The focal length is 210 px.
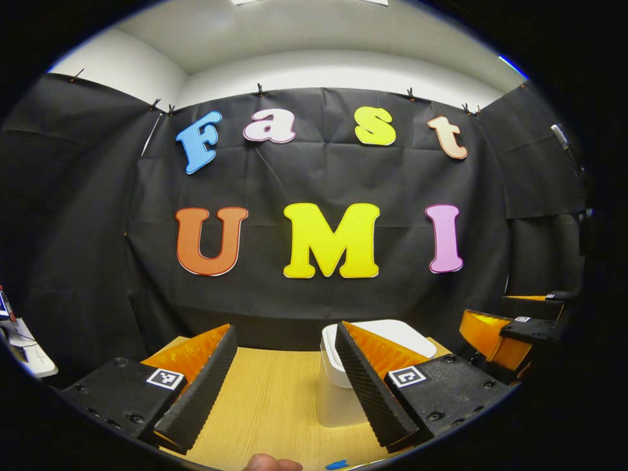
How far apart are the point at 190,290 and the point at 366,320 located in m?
0.714

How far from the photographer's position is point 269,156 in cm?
82.7

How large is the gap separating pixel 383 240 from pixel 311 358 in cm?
57.0

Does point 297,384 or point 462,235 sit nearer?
point 297,384

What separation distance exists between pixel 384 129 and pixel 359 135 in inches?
6.16

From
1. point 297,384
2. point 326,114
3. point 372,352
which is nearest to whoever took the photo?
point 372,352

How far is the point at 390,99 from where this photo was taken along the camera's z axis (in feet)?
2.985

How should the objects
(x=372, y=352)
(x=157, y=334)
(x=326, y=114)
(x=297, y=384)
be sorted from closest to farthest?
(x=372, y=352)
(x=297, y=384)
(x=157, y=334)
(x=326, y=114)

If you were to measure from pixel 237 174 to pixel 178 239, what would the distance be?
0.399 m

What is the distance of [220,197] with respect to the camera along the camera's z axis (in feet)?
2.579

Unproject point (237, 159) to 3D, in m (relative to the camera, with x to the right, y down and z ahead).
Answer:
(-0.329, -0.380, 0.814)

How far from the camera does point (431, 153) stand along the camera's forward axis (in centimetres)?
84.3

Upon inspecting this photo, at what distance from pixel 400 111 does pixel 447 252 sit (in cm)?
87.8

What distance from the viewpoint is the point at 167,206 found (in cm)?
73.1

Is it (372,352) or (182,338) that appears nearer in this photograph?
(372,352)

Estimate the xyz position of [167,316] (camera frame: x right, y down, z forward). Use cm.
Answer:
(-63.2, 41.1, 68.0)

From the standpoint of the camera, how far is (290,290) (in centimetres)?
74.5

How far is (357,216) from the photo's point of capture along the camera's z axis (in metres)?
0.794

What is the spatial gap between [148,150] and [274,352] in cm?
118.5

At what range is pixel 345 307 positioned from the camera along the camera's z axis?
0.745 metres

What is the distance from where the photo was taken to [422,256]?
770 millimetres

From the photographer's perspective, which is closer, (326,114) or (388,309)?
(388,309)

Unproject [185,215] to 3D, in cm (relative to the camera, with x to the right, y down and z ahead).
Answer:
(-53.0, -9.7, 74.3)
